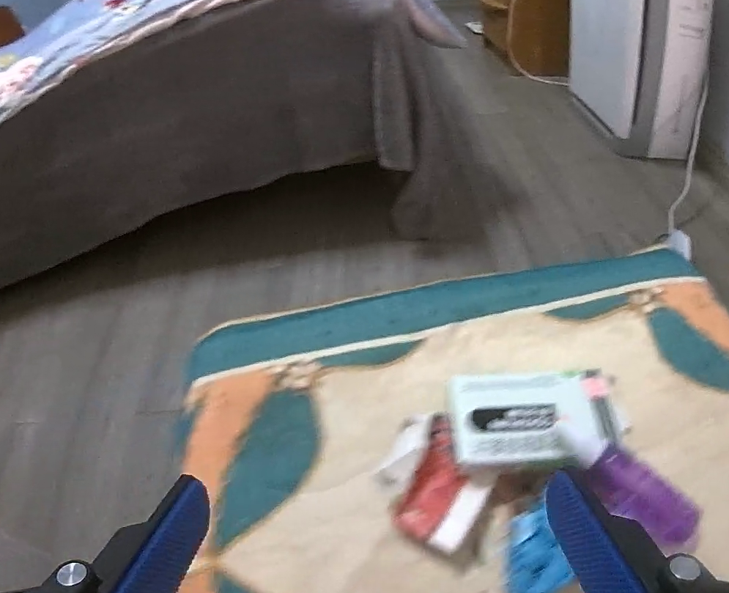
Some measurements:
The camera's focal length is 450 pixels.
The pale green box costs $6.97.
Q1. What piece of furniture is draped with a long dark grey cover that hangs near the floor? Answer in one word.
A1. Bed

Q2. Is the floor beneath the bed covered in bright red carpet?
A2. No, it's grey, wood-look flooring.

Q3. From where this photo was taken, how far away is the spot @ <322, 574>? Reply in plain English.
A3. 10.0 inches or so.

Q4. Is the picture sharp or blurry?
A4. The picture is rather blurry, especially around the small items in the foreground.

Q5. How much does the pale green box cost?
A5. It costs $6.97.

